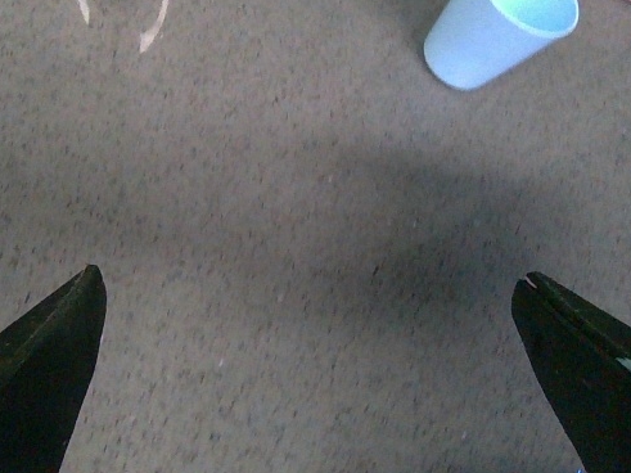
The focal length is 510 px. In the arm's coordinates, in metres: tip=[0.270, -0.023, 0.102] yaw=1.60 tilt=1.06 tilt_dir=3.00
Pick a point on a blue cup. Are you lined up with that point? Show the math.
Blue cup: at (530, 12)
Where the gripper would land if lowered vertically: (163, 391)
Error right in the image ≈ 0.226 m
Error up in the image ≈ 0.256 m
Image right, in the arm's axes = (cos(yaw), sin(yaw)) = (cos(1.60), sin(1.60)) = (-0.029, 1.000)
Image up, in the arm's axes = (-sin(yaw), cos(yaw)) = (-1.000, -0.029)
Move = error right × image right + error up × image up = 0.226 × (-0.029, 1.000) + 0.256 × (-1.000, -0.029) = (-0.263, 0.219) m
New position = tip + move = (0.270, -0.023) + (-0.263, 0.219) = (0.007, 0.196) m
Length of the move = √((-0.263)² + 0.219²) = 0.342 m
Lined up (within 0.02 m)? 0.342 ≥ 0.02, so no
